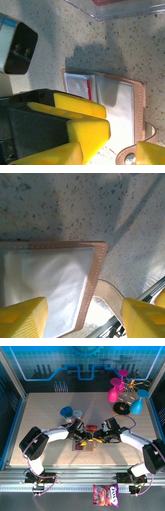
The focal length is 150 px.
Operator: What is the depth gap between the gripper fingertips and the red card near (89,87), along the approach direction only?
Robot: 0.104 m.
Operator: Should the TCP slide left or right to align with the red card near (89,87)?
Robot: Left.
